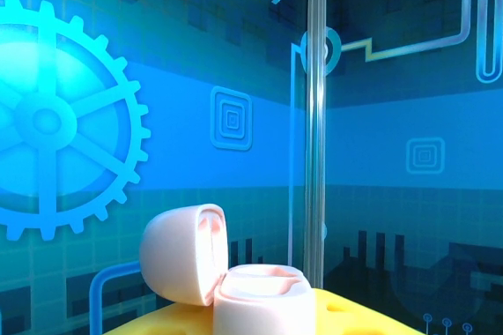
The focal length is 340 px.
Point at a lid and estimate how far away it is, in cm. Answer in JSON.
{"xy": [183, 249], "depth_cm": 6.6}
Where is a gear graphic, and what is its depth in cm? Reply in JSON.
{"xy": [25, 106], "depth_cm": 40.2}
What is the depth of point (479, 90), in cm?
65.4
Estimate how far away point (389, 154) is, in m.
0.77
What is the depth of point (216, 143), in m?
0.64
